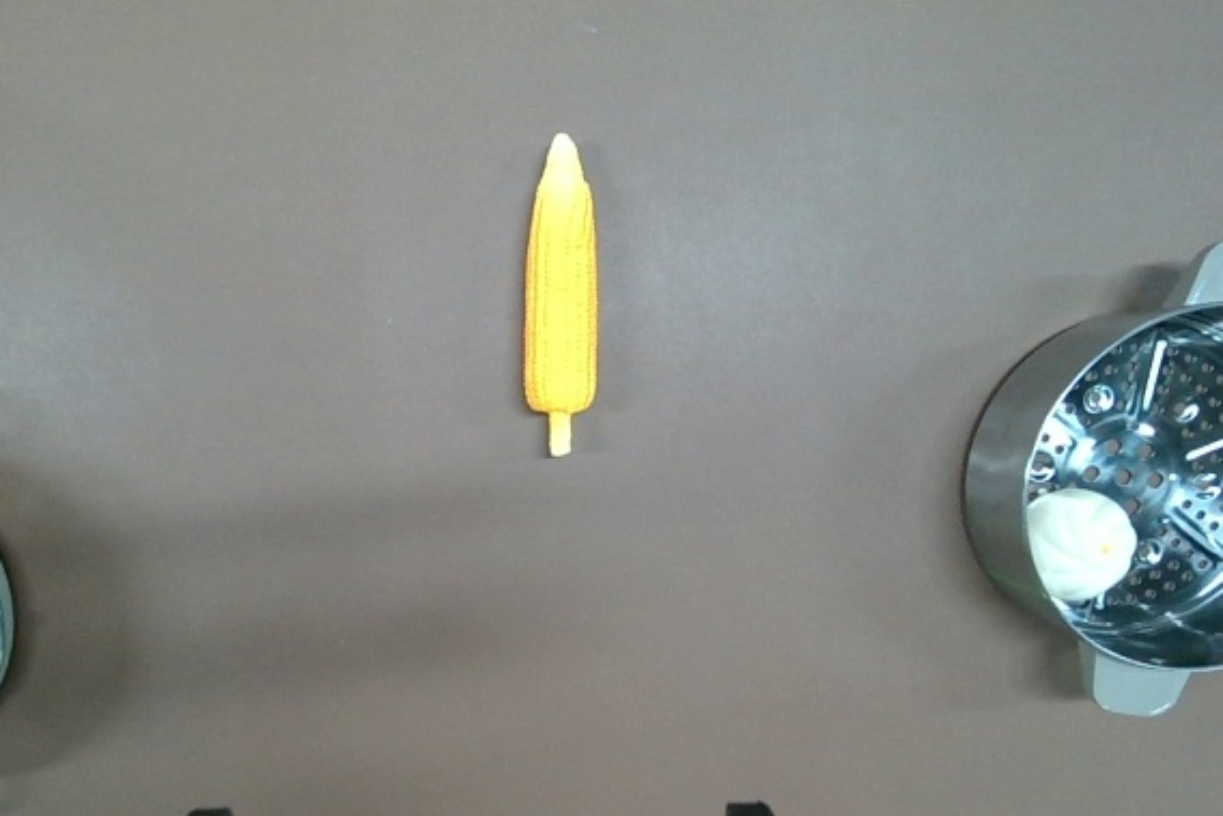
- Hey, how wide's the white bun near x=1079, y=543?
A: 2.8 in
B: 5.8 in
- A
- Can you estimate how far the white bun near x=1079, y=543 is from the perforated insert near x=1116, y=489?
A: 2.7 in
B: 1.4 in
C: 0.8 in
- A
